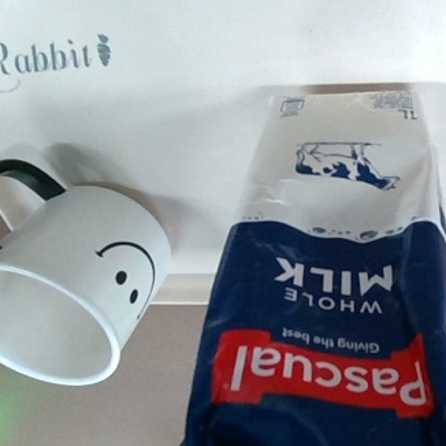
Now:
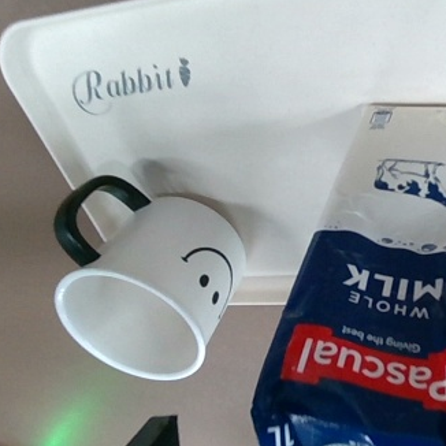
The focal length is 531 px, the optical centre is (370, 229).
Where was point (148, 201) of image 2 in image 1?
[62, 190]
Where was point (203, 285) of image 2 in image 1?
[119, 282]
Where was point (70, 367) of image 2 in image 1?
out of view
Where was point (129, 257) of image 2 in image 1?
[34, 251]
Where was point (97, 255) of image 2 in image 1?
out of view
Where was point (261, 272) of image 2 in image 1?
[188, 269]
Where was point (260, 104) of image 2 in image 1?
[187, 89]
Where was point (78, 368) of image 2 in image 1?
out of view
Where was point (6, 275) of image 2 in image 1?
out of view
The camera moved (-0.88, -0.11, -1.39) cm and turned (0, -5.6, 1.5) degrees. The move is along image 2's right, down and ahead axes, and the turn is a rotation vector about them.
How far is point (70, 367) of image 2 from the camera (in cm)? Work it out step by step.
Match in image 1: out of view, so can't triangulate
Depth by eye ≈ 53.6 cm
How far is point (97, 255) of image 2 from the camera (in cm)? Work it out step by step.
Match in image 1: out of view, so can't triangulate
Depth by eye ≈ 30.8 cm
